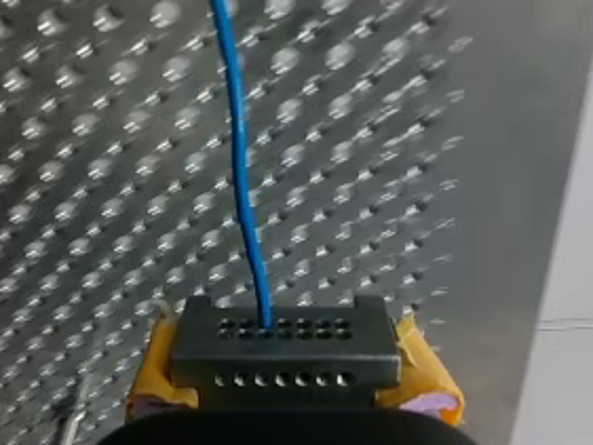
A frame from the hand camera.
Question: How far off is the spot at (x=313, y=171) from whoever took this picture?
A. 263 mm
B. 144 mm
Answer: A

Question: Range to the spot at (x=32, y=123)?
A. 459 mm
B. 854 mm
C. 1587 mm
D. 247 mm
Answer: D

Question: please estimate depth for the spot at (x=323, y=55)
A. 422 mm
B. 131 mm
C. 235 mm
Answer: C

Question: What's the distance to the spot at (x=26, y=13) from the camera position?
A. 466 mm
B. 223 mm
C. 106 mm
Answer: B

Question: Distance of the spot at (x=30, y=159) from the lens?
A. 416 mm
B. 257 mm
C. 158 mm
Answer: B

Question: What is the distance between the spot at (x=62, y=55) and the spot at (x=448, y=197), measured point to point?
A. 663 mm
B. 328 mm
C. 163 mm
Answer: C

